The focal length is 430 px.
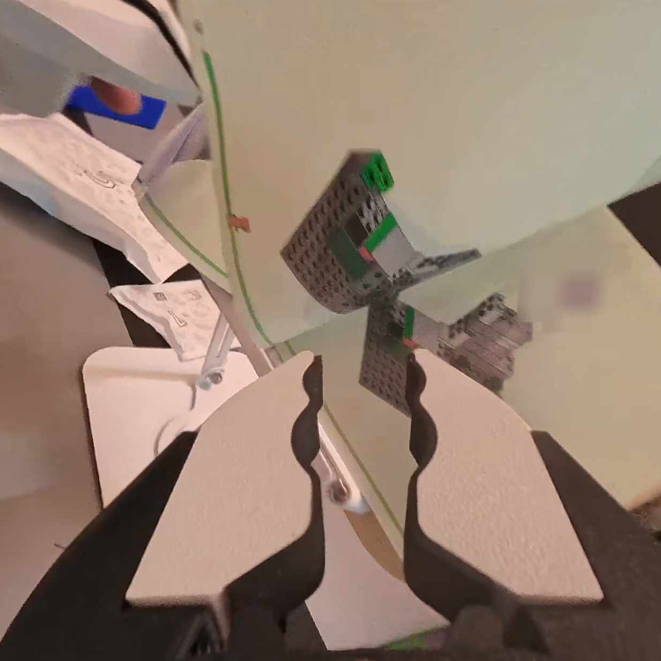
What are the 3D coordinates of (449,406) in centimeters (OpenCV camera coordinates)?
(2.8, 1.8, 9.8)

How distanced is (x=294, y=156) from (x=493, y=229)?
0.245ft

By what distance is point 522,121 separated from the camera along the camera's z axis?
0.394 feet

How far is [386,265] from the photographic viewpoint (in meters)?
0.178

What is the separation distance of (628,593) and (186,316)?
0.454 meters

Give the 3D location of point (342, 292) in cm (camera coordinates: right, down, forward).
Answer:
(0.6, -1.6, 20.3)

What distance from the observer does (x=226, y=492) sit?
3.07 inches

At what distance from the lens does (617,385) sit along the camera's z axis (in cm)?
18.3

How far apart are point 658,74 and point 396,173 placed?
7.3 cm

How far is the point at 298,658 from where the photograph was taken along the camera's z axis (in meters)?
0.048

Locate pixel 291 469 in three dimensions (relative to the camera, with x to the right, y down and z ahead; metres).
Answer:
(-0.007, 0.028, 0.083)

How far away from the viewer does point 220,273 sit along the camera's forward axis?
0.231 meters

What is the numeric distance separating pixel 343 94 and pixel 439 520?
0.104 meters

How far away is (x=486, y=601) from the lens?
2.29 inches

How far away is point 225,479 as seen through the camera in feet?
0.265

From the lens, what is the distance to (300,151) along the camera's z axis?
13.3cm
